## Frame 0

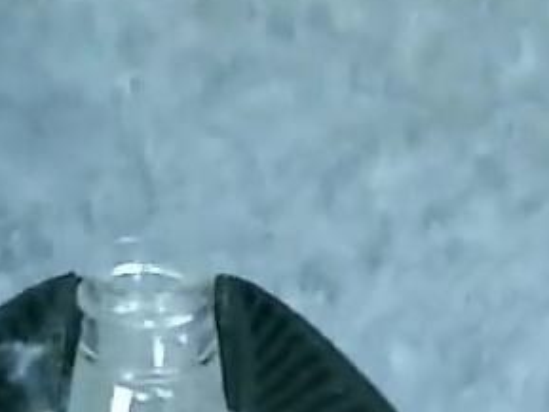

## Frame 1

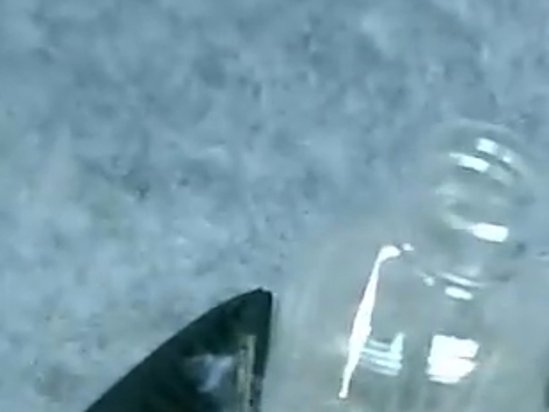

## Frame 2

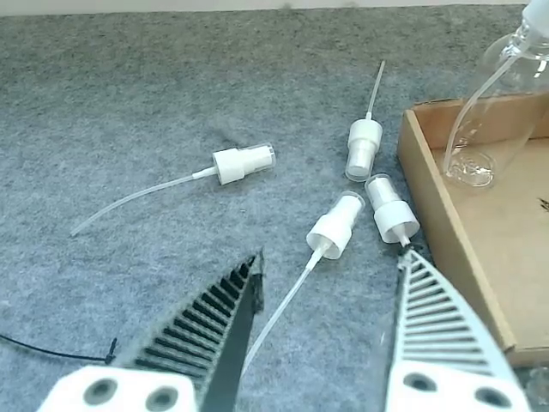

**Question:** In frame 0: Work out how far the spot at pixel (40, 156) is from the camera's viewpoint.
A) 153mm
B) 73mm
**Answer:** A

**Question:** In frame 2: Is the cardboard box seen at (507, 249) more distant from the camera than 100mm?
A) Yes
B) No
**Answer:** A

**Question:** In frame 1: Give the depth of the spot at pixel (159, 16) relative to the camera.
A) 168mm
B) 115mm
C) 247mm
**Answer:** B

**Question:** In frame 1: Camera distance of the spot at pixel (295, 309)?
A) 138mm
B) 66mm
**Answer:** A

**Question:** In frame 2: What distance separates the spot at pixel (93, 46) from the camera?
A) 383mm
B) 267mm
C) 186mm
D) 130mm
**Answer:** A

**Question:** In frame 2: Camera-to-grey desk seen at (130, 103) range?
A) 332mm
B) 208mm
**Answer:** A

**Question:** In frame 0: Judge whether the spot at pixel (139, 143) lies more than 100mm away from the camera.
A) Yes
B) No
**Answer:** A

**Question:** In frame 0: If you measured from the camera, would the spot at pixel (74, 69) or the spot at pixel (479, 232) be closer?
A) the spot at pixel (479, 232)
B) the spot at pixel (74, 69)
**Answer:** B

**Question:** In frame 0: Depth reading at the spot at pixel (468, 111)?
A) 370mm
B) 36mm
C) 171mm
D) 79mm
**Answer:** C

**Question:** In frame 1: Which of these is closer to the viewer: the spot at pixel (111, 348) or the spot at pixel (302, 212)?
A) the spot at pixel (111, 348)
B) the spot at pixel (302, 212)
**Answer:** B

